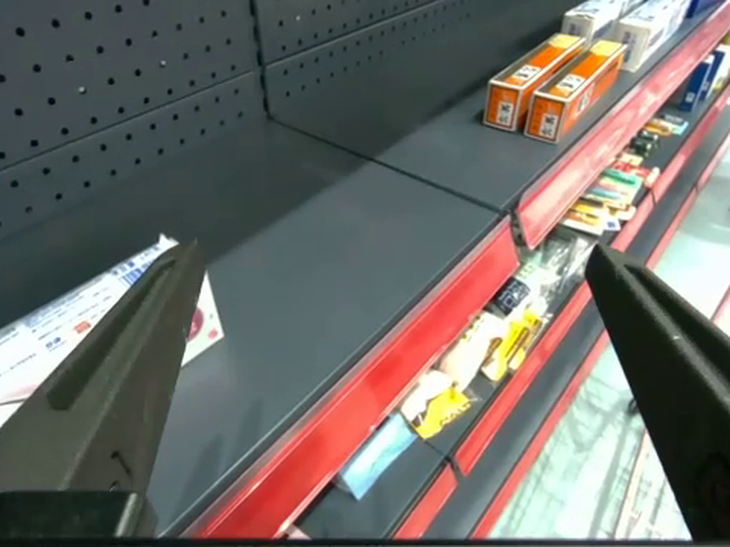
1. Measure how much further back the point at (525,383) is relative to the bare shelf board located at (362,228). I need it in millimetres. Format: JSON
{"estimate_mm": 438}
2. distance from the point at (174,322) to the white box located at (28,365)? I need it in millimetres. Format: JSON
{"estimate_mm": 184}
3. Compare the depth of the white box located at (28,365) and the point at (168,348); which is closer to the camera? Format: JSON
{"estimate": "point at (168,348)"}
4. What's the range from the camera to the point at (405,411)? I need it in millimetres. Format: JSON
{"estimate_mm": 711}
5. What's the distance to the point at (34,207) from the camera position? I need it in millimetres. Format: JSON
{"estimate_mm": 421}
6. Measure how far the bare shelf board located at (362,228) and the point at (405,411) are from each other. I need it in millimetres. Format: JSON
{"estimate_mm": 386}
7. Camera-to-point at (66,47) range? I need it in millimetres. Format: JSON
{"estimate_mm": 402}
